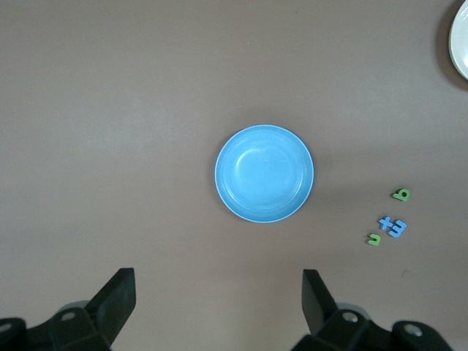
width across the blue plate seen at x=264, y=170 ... 20 cm.
